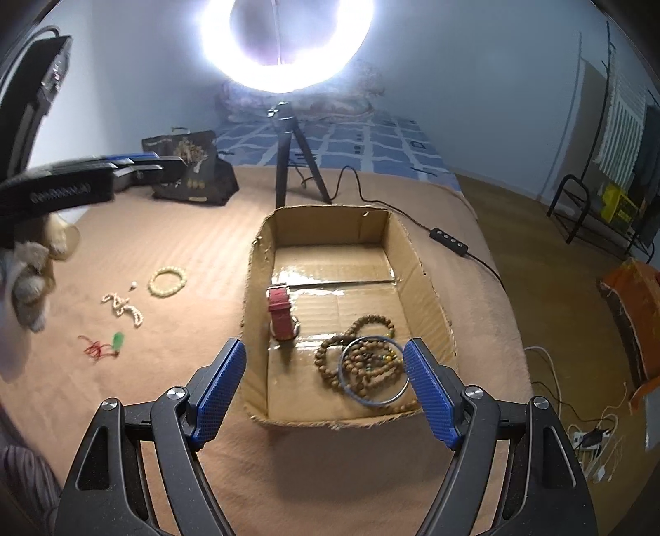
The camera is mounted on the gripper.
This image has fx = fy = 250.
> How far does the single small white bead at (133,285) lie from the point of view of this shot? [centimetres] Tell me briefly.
Maybe 29.7 cm.
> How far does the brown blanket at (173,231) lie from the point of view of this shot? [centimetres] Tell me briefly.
Maybe 38.9 cm.
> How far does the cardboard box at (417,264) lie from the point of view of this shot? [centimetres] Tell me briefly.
Maybe 26.3 cm.
